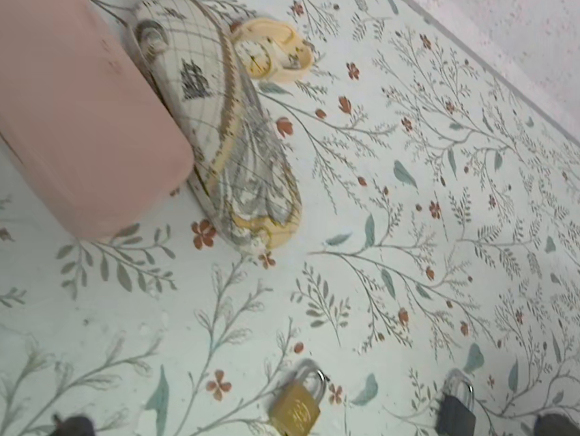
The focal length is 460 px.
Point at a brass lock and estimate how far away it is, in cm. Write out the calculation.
Location: (297, 409)
Edges: (281, 434), (321, 371)
Size in pixels = √((321 − 281)² + (434 − 371)²) = 75 px
Physical size ≈ 4.5 cm
Depth = focal length × physical size ÷ size in pixels = 460 × 4.5 ÷ 75 = 27.6 cm
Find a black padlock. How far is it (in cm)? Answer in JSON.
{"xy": [456, 423], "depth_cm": 34.4}
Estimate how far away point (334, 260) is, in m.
0.332
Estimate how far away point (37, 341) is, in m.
0.207
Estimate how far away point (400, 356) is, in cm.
34.4
